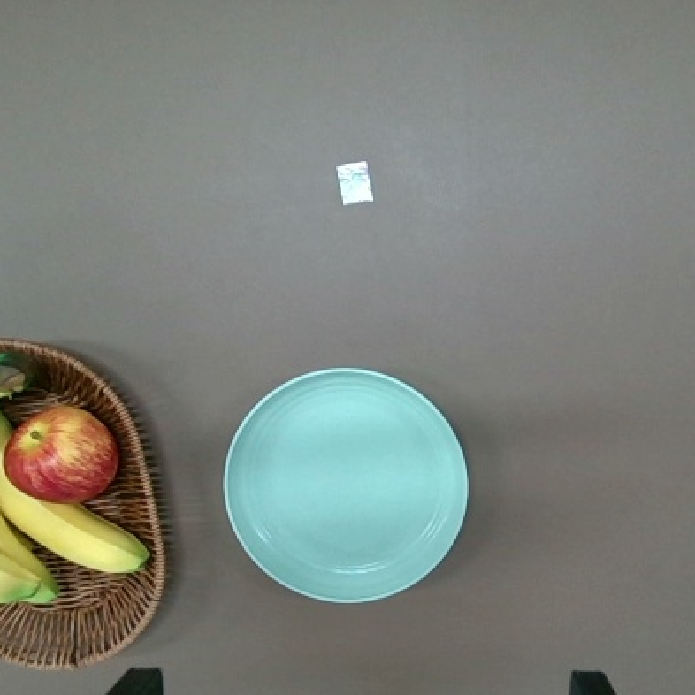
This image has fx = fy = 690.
> To get to the pale mint-green plate at <345, 464>, does the small white scrap need to travel up or down in the frame?
Down
> Can you tell if the small white scrap is to the left of your hand? Write 1 for yes and 0 for no.
1
> Based on the image, should the gripper go left or right to approach the pale mint-green plate at <345, 464>?
Left
> do the fingertips overshoot the pale mint-green plate at <345, 464> when the gripper goes 850 mm forward? Write 1 for yes and 0 for no.
1
